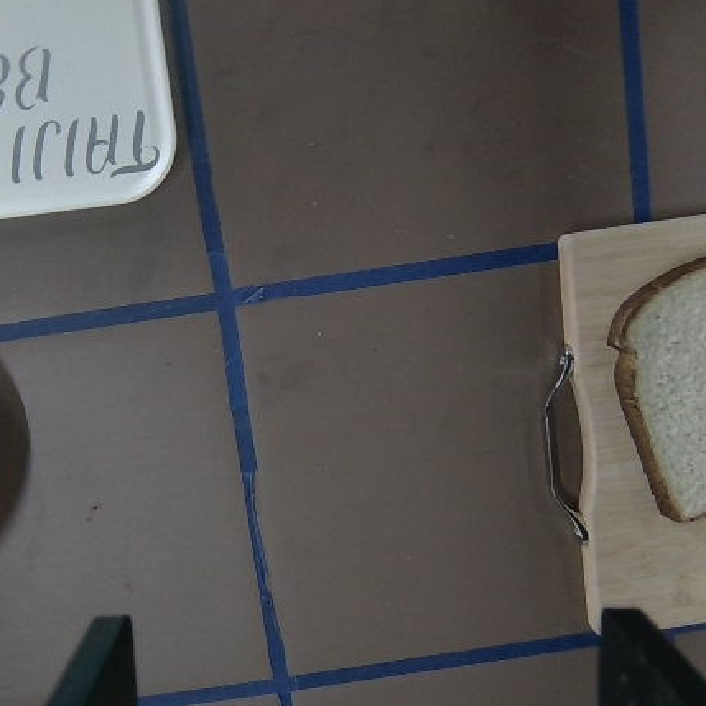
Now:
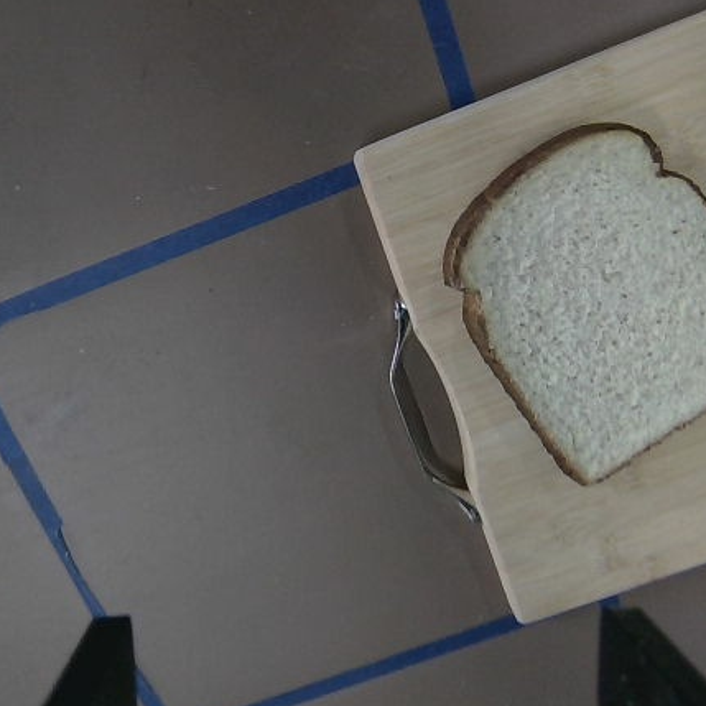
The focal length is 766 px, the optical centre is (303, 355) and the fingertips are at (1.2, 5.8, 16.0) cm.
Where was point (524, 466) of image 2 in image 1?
[631, 500]
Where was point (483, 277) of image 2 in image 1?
[641, 342]
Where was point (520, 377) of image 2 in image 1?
[651, 424]
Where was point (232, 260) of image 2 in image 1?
[450, 293]
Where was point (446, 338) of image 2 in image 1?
[598, 384]
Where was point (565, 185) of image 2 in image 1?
out of view
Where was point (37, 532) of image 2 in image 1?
[235, 472]
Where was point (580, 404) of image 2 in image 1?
[688, 455]
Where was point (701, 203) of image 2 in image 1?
out of view
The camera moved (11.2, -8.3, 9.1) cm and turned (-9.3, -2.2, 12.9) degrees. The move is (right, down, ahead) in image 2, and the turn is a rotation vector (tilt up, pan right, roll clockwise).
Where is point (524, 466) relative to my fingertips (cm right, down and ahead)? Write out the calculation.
In image 1: (631, 500)
Lens distortion: small
Without the rotation = (631, 500) rotated by (9.3, 2.2, -12.9) degrees = (673, 296)
Parallax in y = 296 − 466 = -170 px
Pixels from centre = 296 − 355 = -59 px
Depth = (focal length × move down − pixels from centre × move ahead) ÷ parallax = (766 × (-8.3) − (-59) × 9.1) ÷ (-170) = (-6357.8 − (-536.9)) ÷ (-170) = -5820.9 ÷ (-170) = 34.2 cm
Right of the camera = (x − centre x) × depth ÷ focal length = (524 − 303) × 34.2 ÷ 766 = 9.9 cm
Down from the camera = (y − centre y) × depth ÷ focal length = (466 − 355) × 34.2 ÷ 766 = 5.0 cm
From the fingertips = (right, down, depth) − fingertips = (9.9, 5.0, 34.2) − (1.2, 5.8, 16.0) = (8.7, -0.8, 18.2) cm
Between the fingers? no
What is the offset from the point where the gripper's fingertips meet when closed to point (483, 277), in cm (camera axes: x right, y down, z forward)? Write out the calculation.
In image 1: (641, 342)
Lens distortion: small
Without the rotation = (641, 342) rotated by (9.3, 2.2, -12.9) degrees = (659, 133)
Parallax in x = 659 − 483 = 176 px
Pixels from centre = 659 − 303 = 356 px
Depth = (focal length × move right − pixels from centre × move ahead) ÷ parallax = (766 × 11.2 − 356 × 9.1) ÷ 176 = (8579.2 − 3239.6) ÷ 176 = 5339.6 ÷ 176 = 30.3 cm
Right of the camera = (x − centre x) × depth ÷ focal length = (483 − 303) × 30.3 ÷ 766 = 7.1 cm
Down from the camera = (y − centre y) × depth ÷ focal length = (277 − 355) × 30.3 ÷ 766 = -3.1 cm
From the fingertips = (right, down, depth) − fingertips = (7.1, -3.1, 30.3) − (1.2, 5.8, 16.0) = (5.9, -8.9, 14.3) cm
Between the fingers? no
